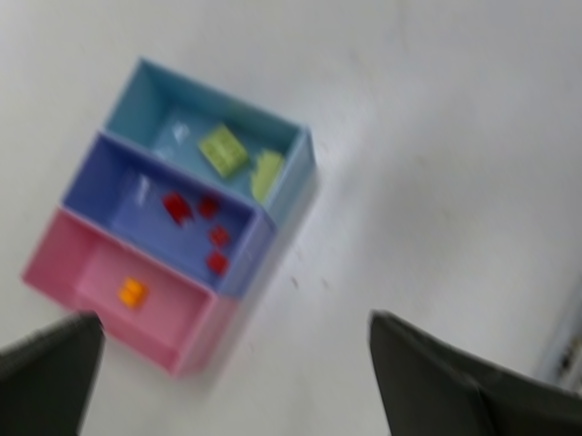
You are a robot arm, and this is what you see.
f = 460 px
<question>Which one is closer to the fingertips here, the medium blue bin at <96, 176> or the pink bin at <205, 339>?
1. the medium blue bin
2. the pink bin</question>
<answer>2.</answer>
